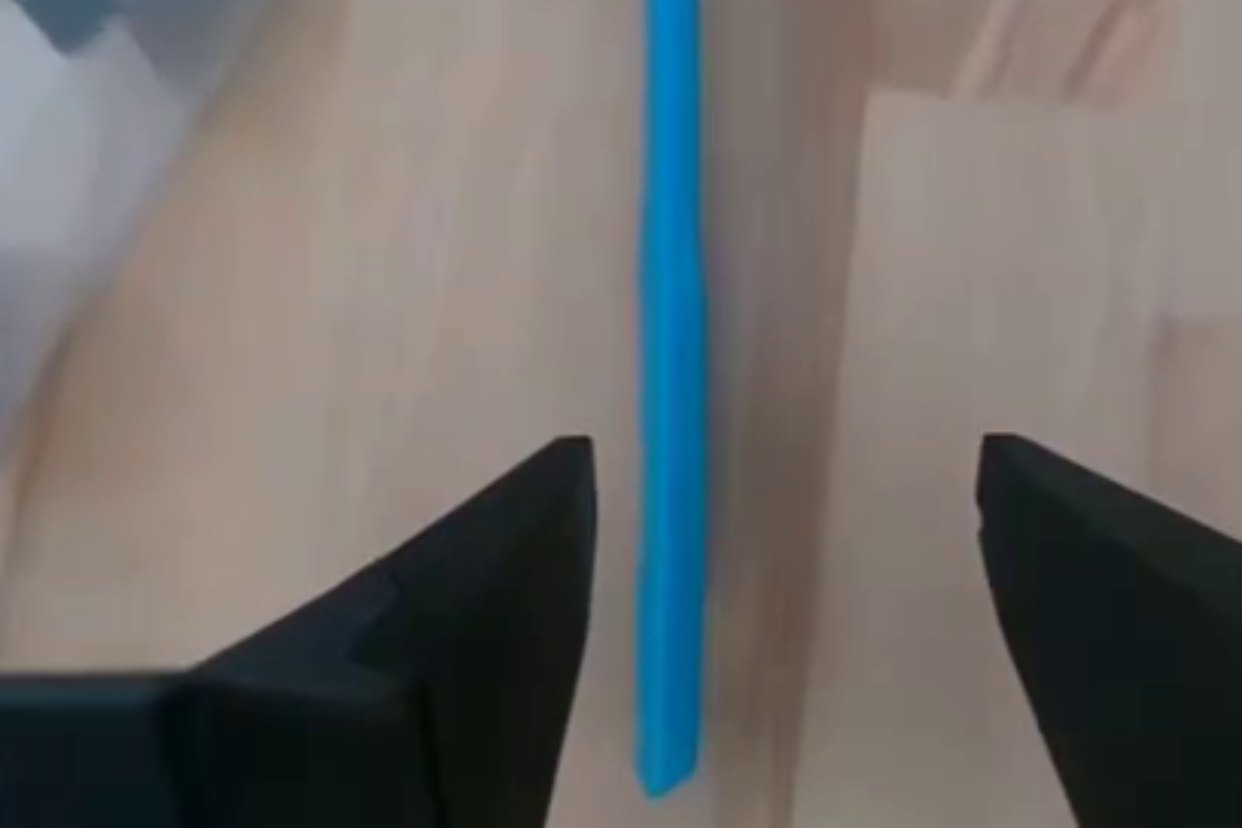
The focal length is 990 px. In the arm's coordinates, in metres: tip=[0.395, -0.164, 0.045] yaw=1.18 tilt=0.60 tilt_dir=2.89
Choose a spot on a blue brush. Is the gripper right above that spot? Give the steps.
Blue brush: pixel (674, 689)
Where the gripper would land: (799, 511)
Gap right in the picture: about -0.018 m
Gap up in the picture: about -0.026 m
Picture right, in the arm's axes = (cos(yaw), sin(yaw)) = (cos(1.18), sin(1.18)) = (0.381, 0.925)
Picture up, in the arm's axes = (-sin(yaw), cos(yaw)) = (-0.925, 0.381)
Move = gap right * picture right + gap up * picture up = -0.018 * (0.381, 0.925) + (-0.026) * (-0.925, 0.381) = (0.017, -0.027) m
Goal = tip + move = (0.395, -0.164) + (0.017, -0.027) = (0.412, -0.191) m
Length of the move = sqrt(0.017^2 + (-0.027)^2) = 0.032 m
Lined up (within 0.02 m)? 0.032 >= 0.02, so no
